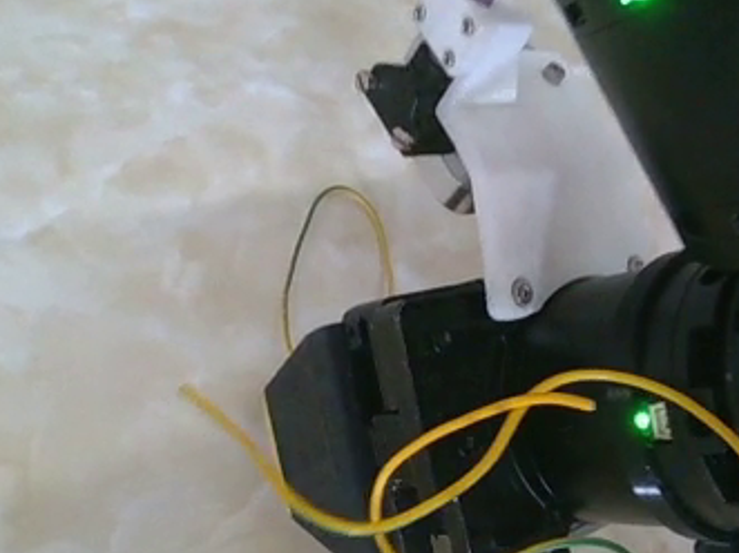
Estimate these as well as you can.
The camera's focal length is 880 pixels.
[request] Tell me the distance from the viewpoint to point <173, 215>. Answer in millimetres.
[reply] around 321 millimetres
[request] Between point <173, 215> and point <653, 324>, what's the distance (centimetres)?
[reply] around 20.5 centimetres
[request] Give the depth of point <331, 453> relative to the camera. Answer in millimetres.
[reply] around 207 millimetres
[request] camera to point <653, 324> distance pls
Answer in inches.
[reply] around 6.2 inches
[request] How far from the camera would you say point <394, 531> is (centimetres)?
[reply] around 19.6 centimetres
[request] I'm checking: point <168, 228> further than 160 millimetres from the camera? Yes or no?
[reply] yes
